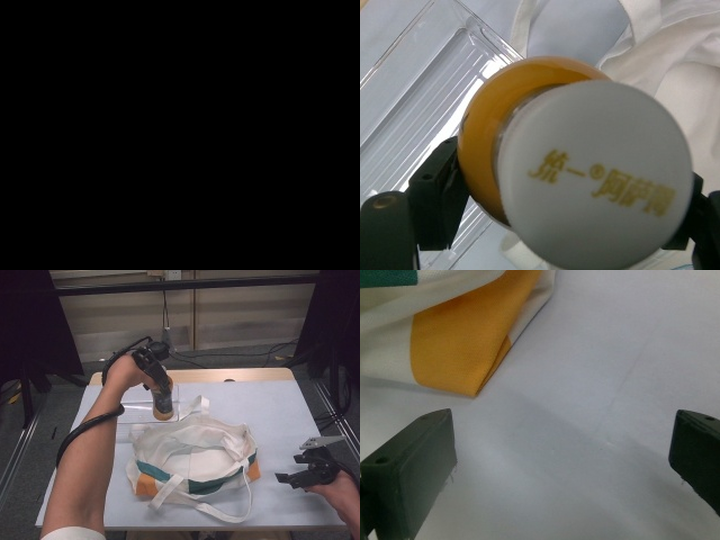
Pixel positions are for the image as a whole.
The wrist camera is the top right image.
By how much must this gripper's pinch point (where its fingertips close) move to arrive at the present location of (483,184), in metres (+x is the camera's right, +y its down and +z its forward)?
(-0.018, 0.008, -0.037)

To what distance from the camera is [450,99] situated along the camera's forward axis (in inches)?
10.51

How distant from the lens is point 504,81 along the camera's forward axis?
0.077 metres

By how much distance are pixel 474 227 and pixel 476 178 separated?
9.46 inches

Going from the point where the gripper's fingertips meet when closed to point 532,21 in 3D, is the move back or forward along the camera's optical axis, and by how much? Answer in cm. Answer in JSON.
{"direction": "forward", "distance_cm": 15.7}

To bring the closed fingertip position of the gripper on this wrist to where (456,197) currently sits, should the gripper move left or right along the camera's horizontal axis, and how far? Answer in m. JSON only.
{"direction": "left", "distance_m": 0.028}

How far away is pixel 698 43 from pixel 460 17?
231 mm

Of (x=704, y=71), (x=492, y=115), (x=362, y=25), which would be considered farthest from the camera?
(x=704, y=71)

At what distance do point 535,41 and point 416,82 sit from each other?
0.139 m

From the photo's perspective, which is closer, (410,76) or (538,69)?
(538,69)

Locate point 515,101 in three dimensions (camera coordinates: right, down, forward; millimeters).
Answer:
(-7, -10, 73)

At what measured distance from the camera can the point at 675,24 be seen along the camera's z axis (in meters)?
0.218

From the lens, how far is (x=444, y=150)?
0.285 feet

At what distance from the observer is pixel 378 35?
0.815 ft

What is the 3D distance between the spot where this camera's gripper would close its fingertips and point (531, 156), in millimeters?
65

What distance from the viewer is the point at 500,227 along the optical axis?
294 mm

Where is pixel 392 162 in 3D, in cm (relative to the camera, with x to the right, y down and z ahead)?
(-17.0, 3.2, 26.6)

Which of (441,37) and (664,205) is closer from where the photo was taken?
(664,205)

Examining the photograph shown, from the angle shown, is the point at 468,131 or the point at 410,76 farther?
the point at 410,76

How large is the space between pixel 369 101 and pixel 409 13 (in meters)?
0.106

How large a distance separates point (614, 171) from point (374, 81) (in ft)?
0.951

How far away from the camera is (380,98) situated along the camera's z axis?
25.6 cm

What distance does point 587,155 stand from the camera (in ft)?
0.166

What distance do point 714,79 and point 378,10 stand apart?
0.387 meters

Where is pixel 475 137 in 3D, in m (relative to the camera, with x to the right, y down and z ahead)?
(-0.021, 0.001, 0.076)

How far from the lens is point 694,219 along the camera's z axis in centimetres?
7.8

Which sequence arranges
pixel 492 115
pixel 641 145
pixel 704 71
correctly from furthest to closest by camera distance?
1. pixel 704 71
2. pixel 492 115
3. pixel 641 145
